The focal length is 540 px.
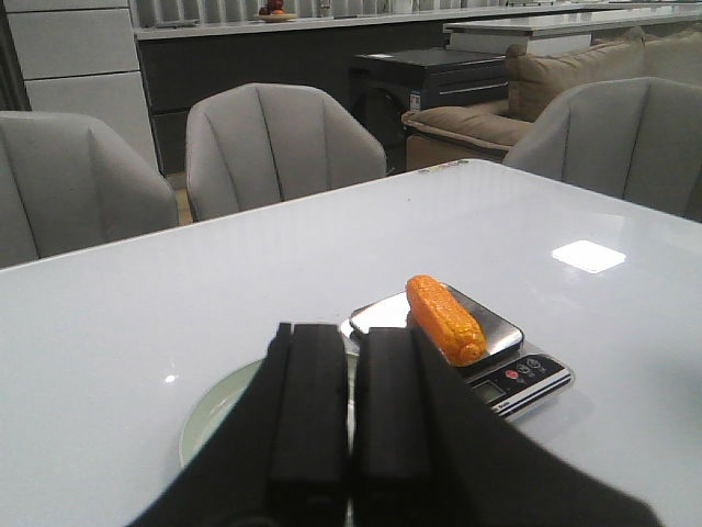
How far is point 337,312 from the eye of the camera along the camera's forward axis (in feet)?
2.147

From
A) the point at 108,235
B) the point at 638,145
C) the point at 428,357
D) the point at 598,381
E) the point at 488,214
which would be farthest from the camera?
the point at 638,145

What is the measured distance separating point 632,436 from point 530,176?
710 mm

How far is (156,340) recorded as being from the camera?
0.613 metres

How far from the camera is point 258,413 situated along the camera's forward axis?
0.084 metres

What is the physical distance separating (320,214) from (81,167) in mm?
499

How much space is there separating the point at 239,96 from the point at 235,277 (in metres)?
0.668

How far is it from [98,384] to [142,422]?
3.38 inches

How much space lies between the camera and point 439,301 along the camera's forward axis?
52.4 centimetres

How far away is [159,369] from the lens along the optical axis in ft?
1.858

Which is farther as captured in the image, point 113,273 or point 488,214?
point 488,214

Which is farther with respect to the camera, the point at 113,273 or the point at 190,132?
the point at 190,132

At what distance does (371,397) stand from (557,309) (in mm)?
604

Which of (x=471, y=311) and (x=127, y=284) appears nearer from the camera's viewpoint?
(x=471, y=311)

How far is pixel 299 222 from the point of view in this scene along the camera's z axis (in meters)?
0.916

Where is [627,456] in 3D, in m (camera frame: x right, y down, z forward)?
(0.224, 0.176, 0.440)

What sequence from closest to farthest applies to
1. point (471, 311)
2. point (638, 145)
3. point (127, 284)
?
point (471, 311), point (127, 284), point (638, 145)

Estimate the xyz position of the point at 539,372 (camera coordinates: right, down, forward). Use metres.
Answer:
(0.174, 0.124, 0.503)

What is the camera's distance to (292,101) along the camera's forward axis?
1.306m

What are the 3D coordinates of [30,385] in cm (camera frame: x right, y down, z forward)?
(-32.7, 14.9, 55.1)

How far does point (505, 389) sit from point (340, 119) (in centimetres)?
93.3

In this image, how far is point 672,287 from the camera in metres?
0.679

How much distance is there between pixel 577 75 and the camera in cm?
198.3
